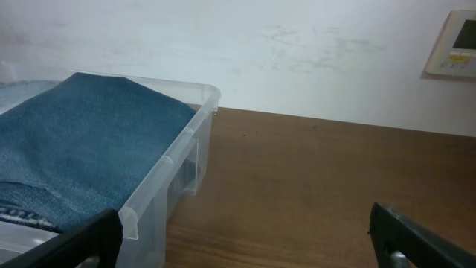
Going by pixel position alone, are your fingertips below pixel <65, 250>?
no
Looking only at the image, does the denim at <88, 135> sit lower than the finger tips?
no
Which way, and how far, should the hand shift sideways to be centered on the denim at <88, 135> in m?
left 0.166
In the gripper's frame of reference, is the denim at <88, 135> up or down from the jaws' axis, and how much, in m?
down 0.042
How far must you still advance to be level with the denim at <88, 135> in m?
0.170
